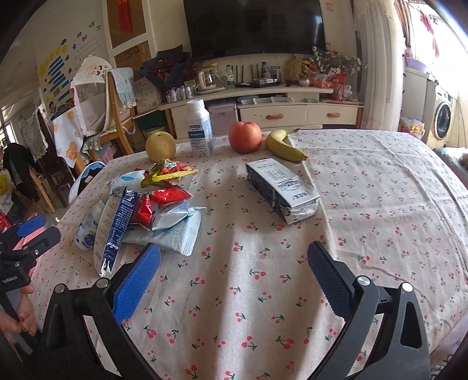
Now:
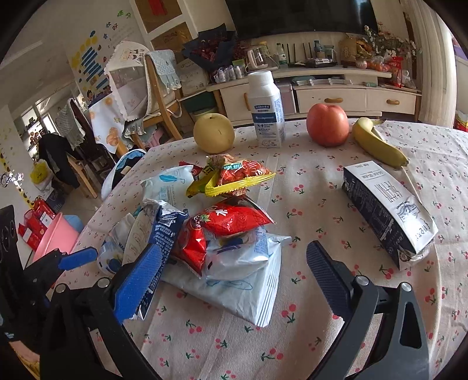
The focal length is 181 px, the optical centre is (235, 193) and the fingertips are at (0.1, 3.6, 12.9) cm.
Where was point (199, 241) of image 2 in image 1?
[148, 206]
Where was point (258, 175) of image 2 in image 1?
[185, 170]
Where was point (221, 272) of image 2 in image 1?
[160, 222]
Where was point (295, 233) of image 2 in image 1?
[210, 206]
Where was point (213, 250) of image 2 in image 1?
[156, 213]
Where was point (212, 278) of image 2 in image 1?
[155, 229]
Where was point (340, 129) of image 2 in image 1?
[252, 139]
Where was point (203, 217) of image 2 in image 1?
[150, 192]
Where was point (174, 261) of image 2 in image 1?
[132, 228]
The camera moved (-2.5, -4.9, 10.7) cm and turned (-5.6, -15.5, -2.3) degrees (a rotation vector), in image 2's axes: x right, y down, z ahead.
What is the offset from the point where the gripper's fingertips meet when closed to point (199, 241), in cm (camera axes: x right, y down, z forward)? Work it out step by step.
Same point in image 1: (148, 206)
Lens distortion: small
With the camera's turn undone = (148, 206) rotated by (5.6, 15.5, 2.3) degrees = (203, 186)
Parallax in y = 186 - 241 = -55 px
Pixels from centre = 186 - 193 = -7 px
Depth = (focal length × move down - pixels from centre × move ahead) / parallax = (181 × (-4.9) - (-7) × 10.7) / (-55) = (-886.9 - (-74.9)) / (-55) = -812 / (-55) = 14.8 cm
Right of the camera = (x - centre x) × depth / focal length = (199 - 235) × 14.8 / 181 = -2.9 cm
Down from the camera = (y - centre y) × depth / focal length = (241 - 193) × 14.8 / 181 = 3.9 cm
From the fingertips = (right, down, depth) - fingertips = (-2.9, 3.9, 14.8) - (0.1, 3.6, 12.9) = (-3.0, 0.3, 1.9) cm
Would the fingertips close on that exact spot? no
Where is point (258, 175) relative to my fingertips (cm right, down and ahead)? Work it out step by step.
Same point in image 1: (185, 170)
Lens distortion: too large to triangulate
Depth ≈ 19.2 cm
Right of the camera = (x - centre x) × depth / focal length = (258 - 235) × 19.2 / 181 = 2.4 cm
Down from the camera = (y - centre y) × depth / focal length = (175 - 193) × 19.2 / 181 = -1.9 cm
From the fingertips = (right, down, depth) - fingertips = (2.4, -1.9, 19.2) - (0.1, 3.6, 12.9) = (2.3, -5.5, 6.3) cm
Would the fingertips close on that exact spot? no
